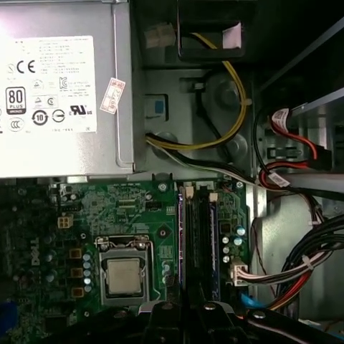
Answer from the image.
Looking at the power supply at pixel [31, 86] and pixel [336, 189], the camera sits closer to the power supply at pixel [31, 86].
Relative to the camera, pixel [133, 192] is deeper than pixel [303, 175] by 2.9 inches.
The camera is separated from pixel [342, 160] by 11.1 inches.
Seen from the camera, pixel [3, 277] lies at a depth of 10.2 inches.
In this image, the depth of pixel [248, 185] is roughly 10.9 inches.
